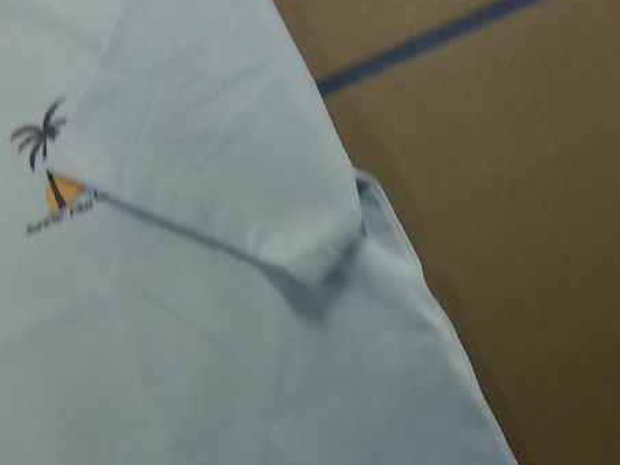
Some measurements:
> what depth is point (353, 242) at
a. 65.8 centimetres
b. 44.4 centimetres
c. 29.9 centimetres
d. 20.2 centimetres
c
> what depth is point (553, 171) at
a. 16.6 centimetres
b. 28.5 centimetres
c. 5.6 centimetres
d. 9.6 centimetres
b
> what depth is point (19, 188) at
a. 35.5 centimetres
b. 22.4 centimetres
a
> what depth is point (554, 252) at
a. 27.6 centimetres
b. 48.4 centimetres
a
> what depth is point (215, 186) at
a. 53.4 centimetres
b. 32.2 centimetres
b
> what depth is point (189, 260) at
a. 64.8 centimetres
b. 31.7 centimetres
b
